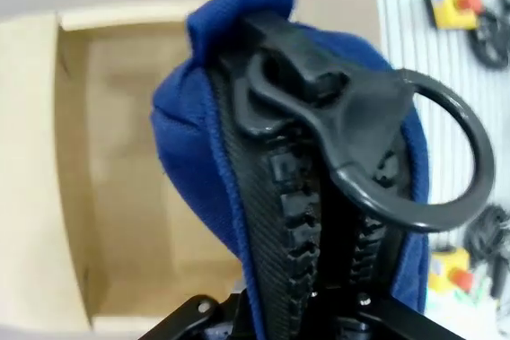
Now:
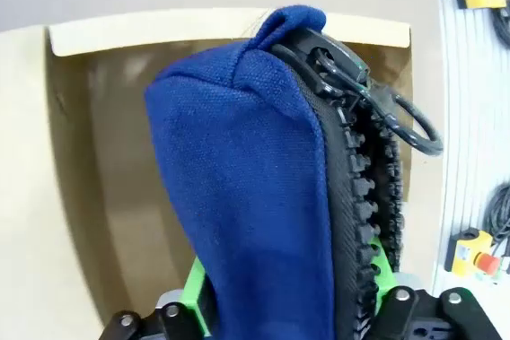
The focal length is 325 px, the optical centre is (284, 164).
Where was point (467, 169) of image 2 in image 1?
[441, 184]
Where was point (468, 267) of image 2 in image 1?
[443, 283]
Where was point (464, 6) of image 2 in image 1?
[436, 28]
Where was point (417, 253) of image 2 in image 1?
hidden
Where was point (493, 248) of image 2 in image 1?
[473, 267]
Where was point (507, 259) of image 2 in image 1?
[488, 281]
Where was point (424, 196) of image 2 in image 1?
hidden
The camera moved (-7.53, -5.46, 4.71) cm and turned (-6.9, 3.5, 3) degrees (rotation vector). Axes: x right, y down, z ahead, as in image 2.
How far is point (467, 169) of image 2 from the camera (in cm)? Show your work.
Same point in image 1: (441, 184)
Lens distortion: too large to triangulate
Estimated depth: about 54.0 cm
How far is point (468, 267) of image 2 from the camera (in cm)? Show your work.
Same point in image 1: (443, 283)
Lens distortion: too large to triangulate
Estimated depth: about 52.5 cm
